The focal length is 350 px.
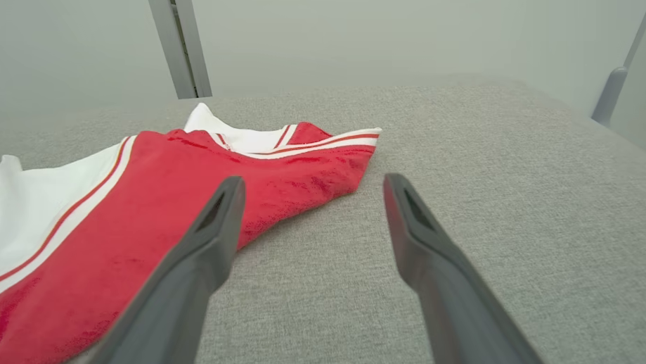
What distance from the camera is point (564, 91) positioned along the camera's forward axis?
2.737 ft

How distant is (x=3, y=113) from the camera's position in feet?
2.273

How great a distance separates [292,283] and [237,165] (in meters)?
0.101

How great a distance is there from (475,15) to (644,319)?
662mm

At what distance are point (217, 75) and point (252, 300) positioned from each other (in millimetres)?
617

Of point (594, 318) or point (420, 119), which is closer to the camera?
point (594, 318)

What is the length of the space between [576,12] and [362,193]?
760 millimetres

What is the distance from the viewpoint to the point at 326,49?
707 mm

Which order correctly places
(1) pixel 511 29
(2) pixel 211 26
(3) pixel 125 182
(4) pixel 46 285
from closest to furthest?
(4) pixel 46 285, (3) pixel 125 182, (2) pixel 211 26, (1) pixel 511 29

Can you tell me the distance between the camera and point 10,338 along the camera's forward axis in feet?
0.535

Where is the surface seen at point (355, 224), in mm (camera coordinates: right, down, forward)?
(22, 29, 249)

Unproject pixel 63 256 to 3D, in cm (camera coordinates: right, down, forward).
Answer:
(-15.5, 4.5, 19.8)

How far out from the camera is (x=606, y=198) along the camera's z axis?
274 mm

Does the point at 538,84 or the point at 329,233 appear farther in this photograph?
the point at 538,84

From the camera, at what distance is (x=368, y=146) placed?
280 mm

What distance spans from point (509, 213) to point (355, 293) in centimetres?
13.2

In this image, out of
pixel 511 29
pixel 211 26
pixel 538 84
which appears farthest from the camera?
pixel 538 84

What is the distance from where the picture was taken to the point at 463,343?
65mm

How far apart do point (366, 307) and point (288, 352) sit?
0.049 m

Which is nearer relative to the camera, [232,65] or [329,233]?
[329,233]

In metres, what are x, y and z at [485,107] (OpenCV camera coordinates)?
(0.182, -0.084, 0.395)

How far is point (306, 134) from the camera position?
30.3 centimetres

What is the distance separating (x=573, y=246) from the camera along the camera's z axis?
237 mm
